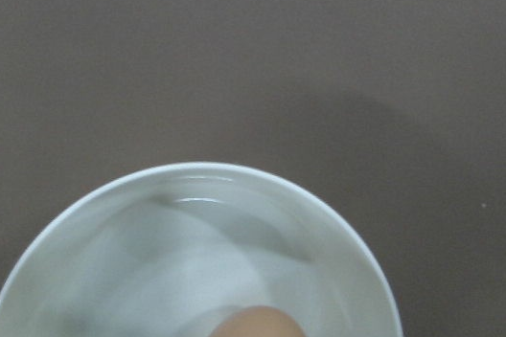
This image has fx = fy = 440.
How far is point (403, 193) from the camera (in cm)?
18.5
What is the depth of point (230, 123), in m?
0.178
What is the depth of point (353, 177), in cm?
18.3
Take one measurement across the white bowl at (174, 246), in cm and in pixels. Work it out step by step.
Real span ≈ 11.7 cm
Edges: (18, 261), (376, 261)
Apparent span = 376 - 18 = 358 px
